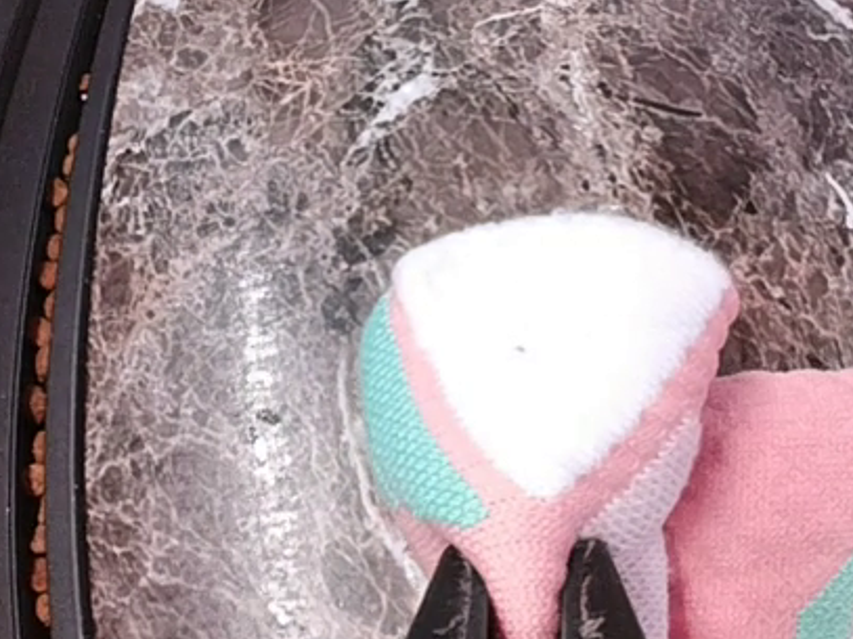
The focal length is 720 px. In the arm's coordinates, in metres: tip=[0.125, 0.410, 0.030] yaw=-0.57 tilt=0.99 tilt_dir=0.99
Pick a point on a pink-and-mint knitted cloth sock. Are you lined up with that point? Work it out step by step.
Pink-and-mint knitted cloth sock: pixel (841, 543)
Where the gripper would land if lowered straight down: (522, 584)
Error right in the picture: about 0.054 m
Error up in the picture: about 0.003 m
Picture right, in the arm's axes = (cos(yaw), sin(yaw)) = (cos(-0.57), sin(-0.57)) = (0.842, -0.540)
Picture up, in the arm's axes = (-sin(yaw), cos(yaw)) = (0.540, 0.842)
Move = error right * picture right + error up * picture up = 0.054 * (0.842, -0.540) + 0.003 * (0.540, 0.842) = (0.047, -0.027) m
Goal = tip + move = (0.125, 0.410) + (0.047, -0.027) = (0.172, 0.383) m
Length of the move = sqrt(0.047^2 + (-0.027)^2) = 0.054 m
Lined up (within 0.02 m)? 0.054 >= 0.02, so no
